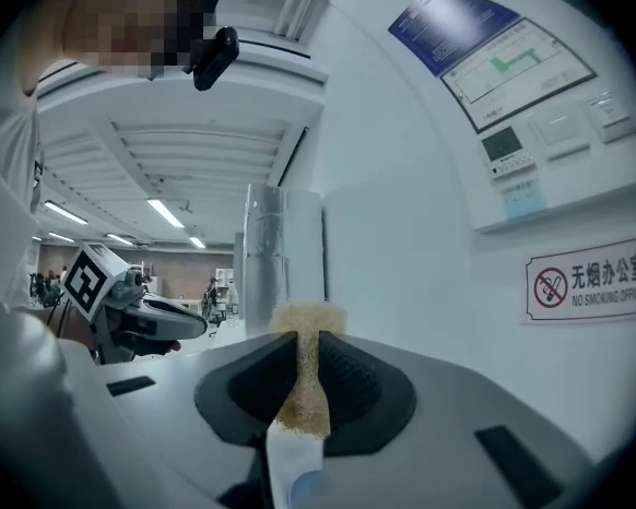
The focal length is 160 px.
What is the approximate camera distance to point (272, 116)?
0.929 metres

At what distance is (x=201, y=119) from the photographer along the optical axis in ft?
3.316

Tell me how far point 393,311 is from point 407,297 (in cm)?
6.2

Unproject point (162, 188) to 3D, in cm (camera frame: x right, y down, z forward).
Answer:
(-235.7, -100.9, 180.0)

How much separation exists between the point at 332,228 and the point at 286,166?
4.139 feet

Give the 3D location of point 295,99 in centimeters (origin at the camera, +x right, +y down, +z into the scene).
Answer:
(-13.0, -99.6, 81.8)

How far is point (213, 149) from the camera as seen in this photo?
54.43 inches

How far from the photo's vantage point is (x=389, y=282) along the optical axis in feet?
1.537

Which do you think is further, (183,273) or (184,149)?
(183,273)

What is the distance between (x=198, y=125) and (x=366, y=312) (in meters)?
1.945

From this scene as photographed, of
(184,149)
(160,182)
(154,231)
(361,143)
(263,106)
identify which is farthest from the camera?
(154,231)

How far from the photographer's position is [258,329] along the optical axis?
1.962 feet

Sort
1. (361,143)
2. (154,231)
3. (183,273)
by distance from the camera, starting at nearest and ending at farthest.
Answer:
(361,143) < (154,231) < (183,273)

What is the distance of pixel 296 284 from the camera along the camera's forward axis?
69.9cm

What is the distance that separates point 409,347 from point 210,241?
5.556 meters

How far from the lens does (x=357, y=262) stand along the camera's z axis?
1.974 ft

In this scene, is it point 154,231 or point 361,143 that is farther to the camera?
point 154,231

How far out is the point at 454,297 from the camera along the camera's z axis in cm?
30.1

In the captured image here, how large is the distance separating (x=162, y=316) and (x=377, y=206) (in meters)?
0.585

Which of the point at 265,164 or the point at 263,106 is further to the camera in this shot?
the point at 265,164

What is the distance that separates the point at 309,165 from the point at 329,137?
10.92 inches

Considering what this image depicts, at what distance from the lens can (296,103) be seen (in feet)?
2.777

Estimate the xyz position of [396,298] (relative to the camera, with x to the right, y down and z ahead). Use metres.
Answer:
(0.223, 0.126, 0.442)
